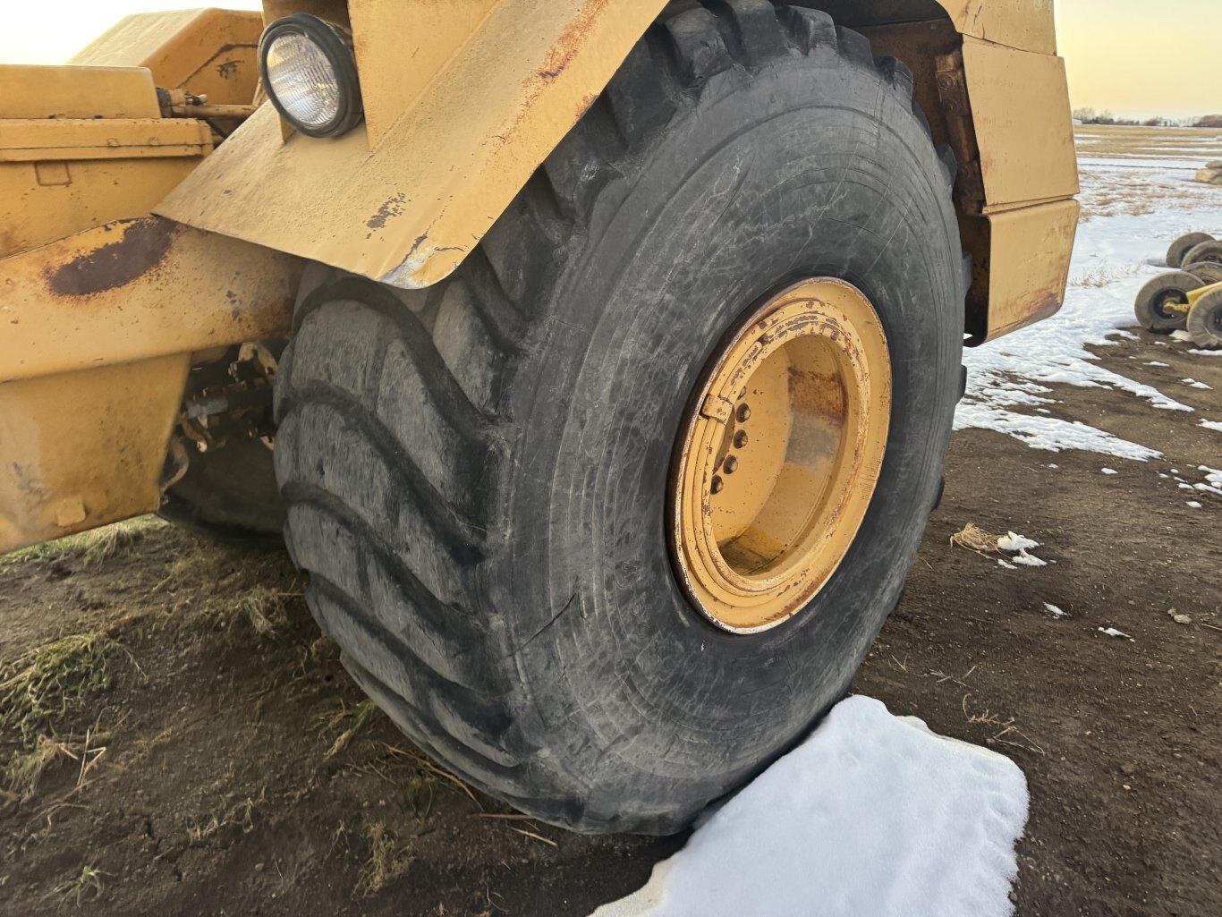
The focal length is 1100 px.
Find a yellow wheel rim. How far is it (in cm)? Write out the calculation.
Pixel: (780, 454)
Edge pixels: (724, 627), (836, 280)
Span in the image = √((836 - 724)² + (627 - 280)²) = 365 px
True span ≈ 82.7 cm
Depth = focal length × true span / span in the image = 1100 × 82.7 / 365 = 249.2 cm
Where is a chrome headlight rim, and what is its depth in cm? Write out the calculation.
Pixel: (334, 56)
Edge pixels: (292, 15), (346, 132)
Span in the image = √((346 - 292)² + (132 - 15)²) = 129 px
True span ≈ 20.0 cm
Depth = focal length × true span / span in the image = 1100 × 20.0 / 129 = 170.5 cm
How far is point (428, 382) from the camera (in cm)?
178.2
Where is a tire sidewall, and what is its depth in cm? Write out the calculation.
Pixel: (640, 379)
Edge pixels: (598, 807), (824, 62)
Span in the image = √((824 - 598)² + (807 - 62)²) = 779 px
True span ≈ 143.7 cm
Depth = focal length × true span / span in the image = 1100 × 143.7 / 779 = 202.9 cm
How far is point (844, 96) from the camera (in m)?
2.186
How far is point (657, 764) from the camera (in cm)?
217.4
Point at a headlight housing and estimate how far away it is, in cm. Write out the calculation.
Pixel: (312, 75)
Edge pixels: (284, 19), (340, 133)
Span in the image = √((340 - 284)² + (133 - 19)²) = 127 px
True span ≈ 20.3 cm
Depth = focal length × true span / span in the image = 1100 × 20.3 / 127 = 175.8 cm
